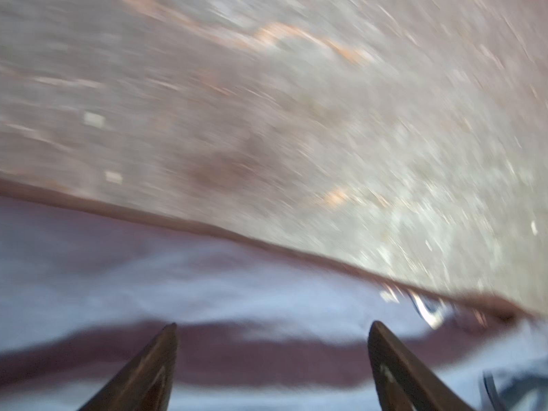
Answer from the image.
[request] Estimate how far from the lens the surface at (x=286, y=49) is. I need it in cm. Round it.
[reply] 16 centimetres
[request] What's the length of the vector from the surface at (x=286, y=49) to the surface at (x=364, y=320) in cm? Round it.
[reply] 20 centimetres
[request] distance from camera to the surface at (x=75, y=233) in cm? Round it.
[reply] 12 centimetres
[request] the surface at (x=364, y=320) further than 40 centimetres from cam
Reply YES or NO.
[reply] NO
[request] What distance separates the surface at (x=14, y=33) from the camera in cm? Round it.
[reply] 11 centimetres
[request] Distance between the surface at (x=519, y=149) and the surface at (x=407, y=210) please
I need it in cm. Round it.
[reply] 17 centimetres
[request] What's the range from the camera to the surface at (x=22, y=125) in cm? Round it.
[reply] 11 centimetres
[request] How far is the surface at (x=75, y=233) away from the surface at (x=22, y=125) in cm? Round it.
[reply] 5 centimetres
